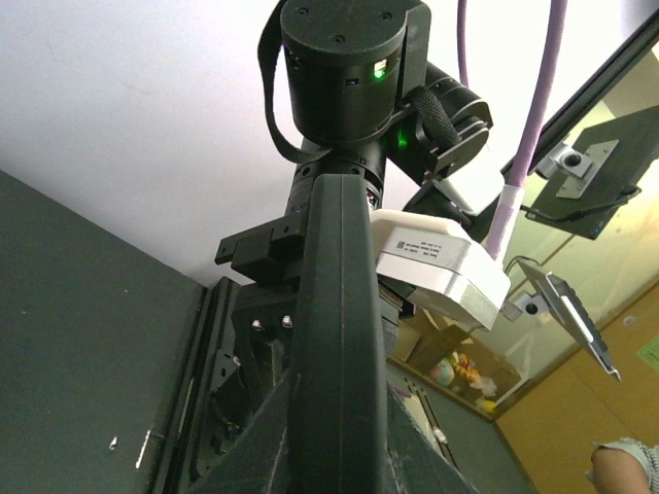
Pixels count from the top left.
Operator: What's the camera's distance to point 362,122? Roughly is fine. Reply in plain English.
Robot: About 205 millimetres from the camera.
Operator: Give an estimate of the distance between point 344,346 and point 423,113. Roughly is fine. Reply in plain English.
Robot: Around 208 millimetres.
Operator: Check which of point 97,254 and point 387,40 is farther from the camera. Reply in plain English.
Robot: It's point 97,254.
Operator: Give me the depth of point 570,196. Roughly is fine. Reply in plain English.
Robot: I'd say 718 millimetres.
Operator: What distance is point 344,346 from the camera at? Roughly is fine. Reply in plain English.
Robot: About 64 millimetres.
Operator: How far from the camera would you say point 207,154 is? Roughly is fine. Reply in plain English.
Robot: Point 207,154 sits about 671 millimetres away.
